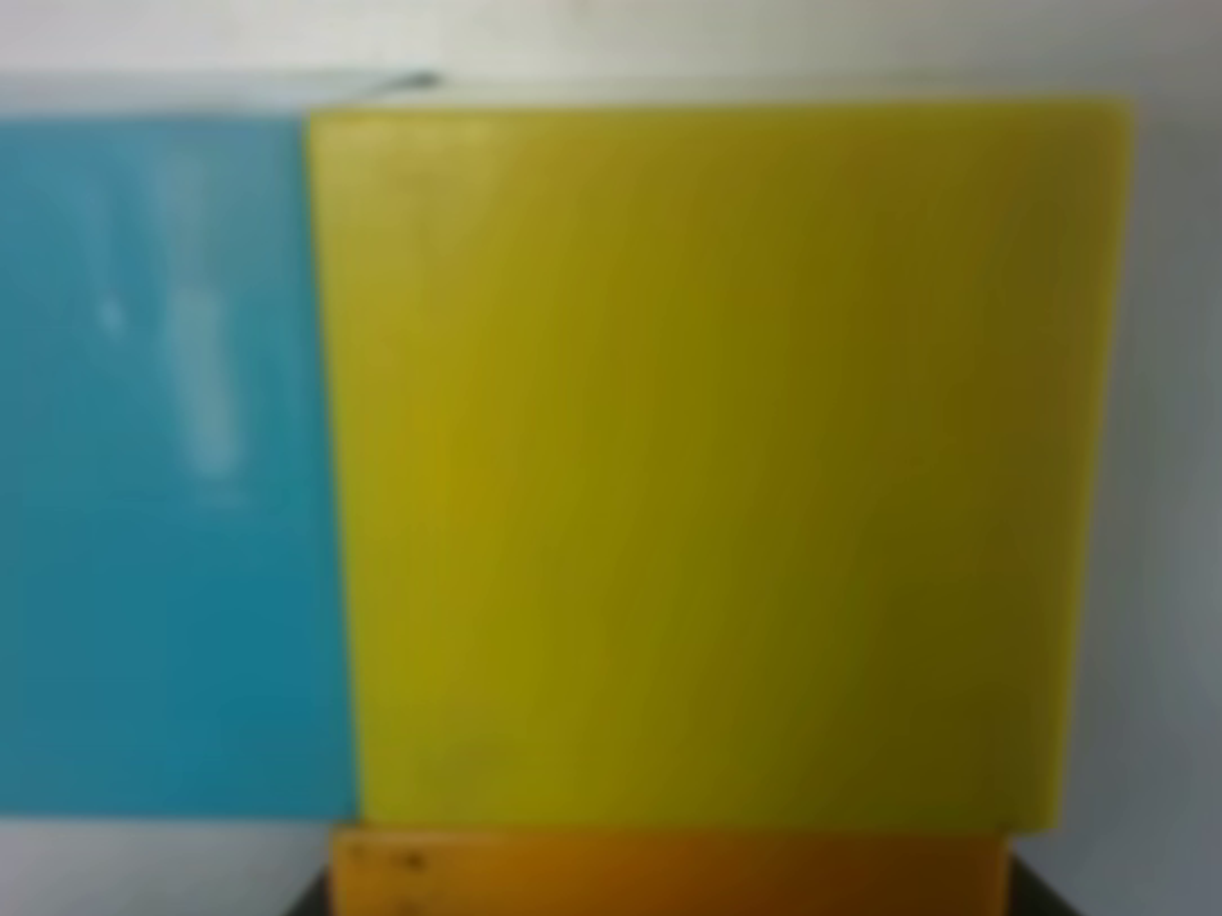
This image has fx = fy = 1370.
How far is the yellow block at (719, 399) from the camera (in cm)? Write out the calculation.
Actual size ≈ 4.8 cm
Opposite edges: (719, 109), (719, 824)
Apparent size = 824 − 109 = 715 px
Depth = focal length × actual size ÷ apparent size = 1370 × 4.8 ÷ 715 = 9.2 cm
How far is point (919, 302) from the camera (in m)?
0.085
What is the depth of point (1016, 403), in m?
0.087
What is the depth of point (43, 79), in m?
0.115
